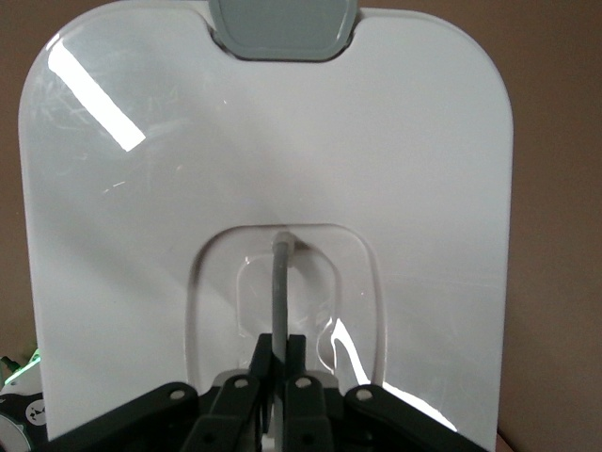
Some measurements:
depth from camera for pixel <91, 309>
Roughly is fine.
170 millimeters
Is pixel <496, 409> nearer to the camera than pixel <536, 151>, or the other way round?
pixel <496, 409>
Report the depth value at pixel <485, 80>. Roughly is fine.
165 millimeters
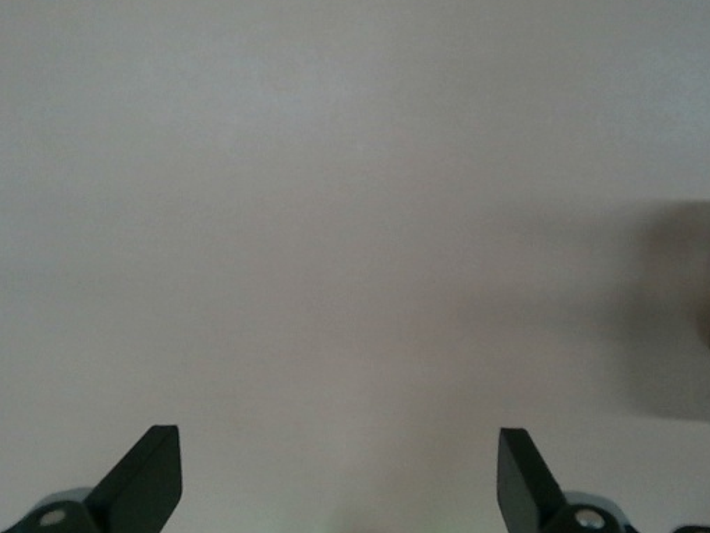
depth from camera for pixel <236, 80>
Roughly is fine.
608 millimeters
Report the depth value at pixel <437, 267>. Roughly is fine.
626 millimeters
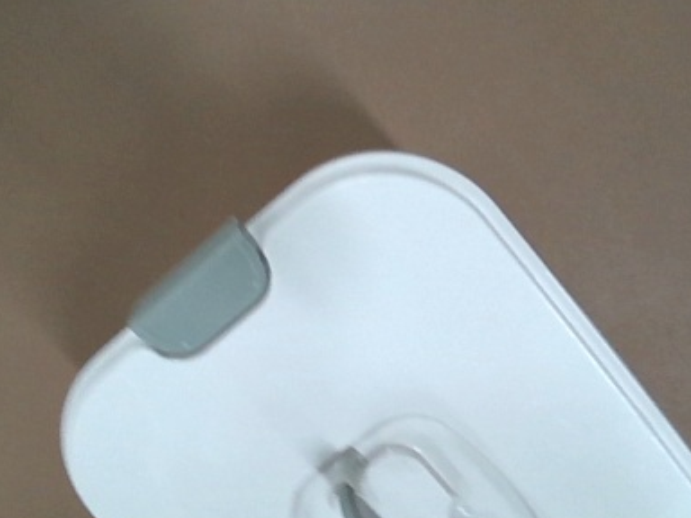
depth from camera for pixel <283, 42>
Roughly is fine.
430 millimeters
Report the depth value at pixel <555, 222>. Roughly is fine.
436 millimeters
